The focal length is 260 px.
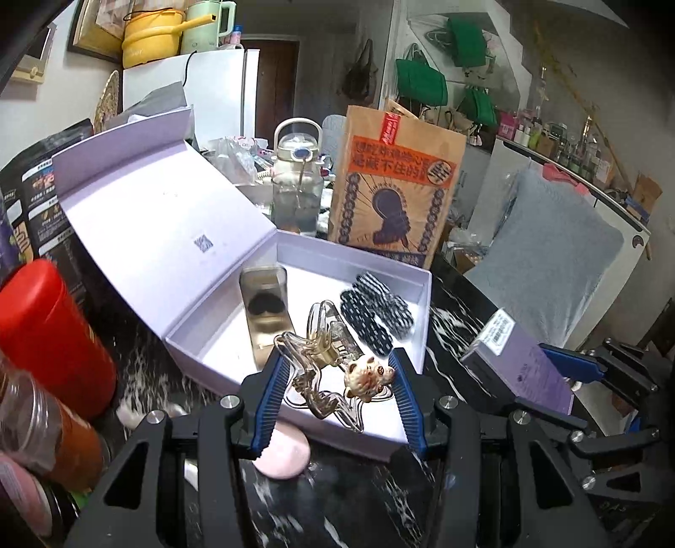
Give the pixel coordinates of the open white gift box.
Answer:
(418, 295)

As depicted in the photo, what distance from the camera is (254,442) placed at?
0.07 metres

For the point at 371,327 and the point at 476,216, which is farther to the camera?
the point at 476,216

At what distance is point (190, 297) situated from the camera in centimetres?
22.9

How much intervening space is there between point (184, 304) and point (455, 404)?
240mm

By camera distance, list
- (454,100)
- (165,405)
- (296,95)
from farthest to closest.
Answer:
1. (296,95)
2. (454,100)
3. (165,405)

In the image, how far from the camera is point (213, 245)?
0.27 metres

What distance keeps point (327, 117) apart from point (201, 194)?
0.70 metres

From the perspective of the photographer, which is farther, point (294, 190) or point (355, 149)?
point (294, 190)

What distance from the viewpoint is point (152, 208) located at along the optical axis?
233 millimetres

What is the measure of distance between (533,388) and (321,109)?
124.72 inches

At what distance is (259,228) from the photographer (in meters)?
0.33

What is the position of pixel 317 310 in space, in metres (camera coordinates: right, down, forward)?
(-0.008, 0.011, 0.114)

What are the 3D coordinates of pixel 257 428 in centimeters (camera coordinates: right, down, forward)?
(-2.5, 4.5, 7.0)

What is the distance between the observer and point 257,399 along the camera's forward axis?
3.14 inches

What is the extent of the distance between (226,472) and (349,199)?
1.011 feet

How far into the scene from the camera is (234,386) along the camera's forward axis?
0.19m

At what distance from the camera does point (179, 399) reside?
0.21 m
